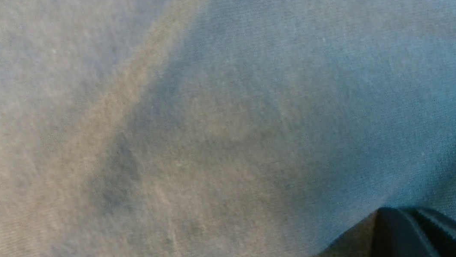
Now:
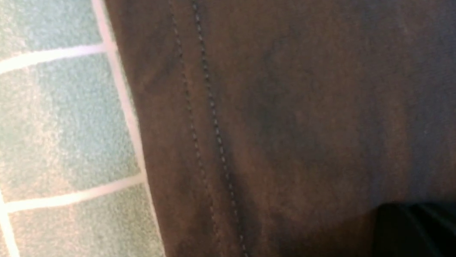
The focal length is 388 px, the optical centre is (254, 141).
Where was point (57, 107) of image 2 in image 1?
out of view
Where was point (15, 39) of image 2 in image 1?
out of view
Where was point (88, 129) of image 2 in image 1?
out of view
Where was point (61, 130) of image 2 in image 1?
out of view
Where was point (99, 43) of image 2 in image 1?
out of view
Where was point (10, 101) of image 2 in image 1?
out of view
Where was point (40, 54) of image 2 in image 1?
out of view
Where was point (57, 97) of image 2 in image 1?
out of view
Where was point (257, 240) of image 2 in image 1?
out of view
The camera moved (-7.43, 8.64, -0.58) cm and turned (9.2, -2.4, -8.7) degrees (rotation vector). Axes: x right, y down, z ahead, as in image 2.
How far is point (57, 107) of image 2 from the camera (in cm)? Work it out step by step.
Same point in image 1: out of view, so can't triangulate
Depth by eye ≈ 10.9 cm
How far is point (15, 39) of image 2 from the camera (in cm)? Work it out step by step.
Same point in image 1: out of view, so can't triangulate
Depth by eye ≈ 10.6 cm
